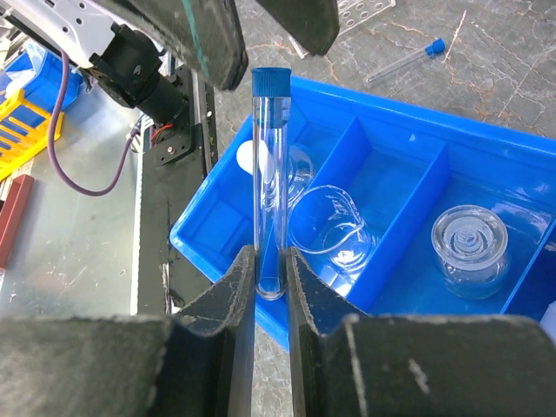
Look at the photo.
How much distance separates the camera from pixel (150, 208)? 19.2 inches.
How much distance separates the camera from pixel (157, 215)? 18.6 inches.
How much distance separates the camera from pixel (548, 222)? 9.7 inches.
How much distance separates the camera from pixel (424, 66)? 14.2 inches.
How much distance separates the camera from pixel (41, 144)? 29.9 inches.
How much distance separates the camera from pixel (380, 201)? 12.6 inches.
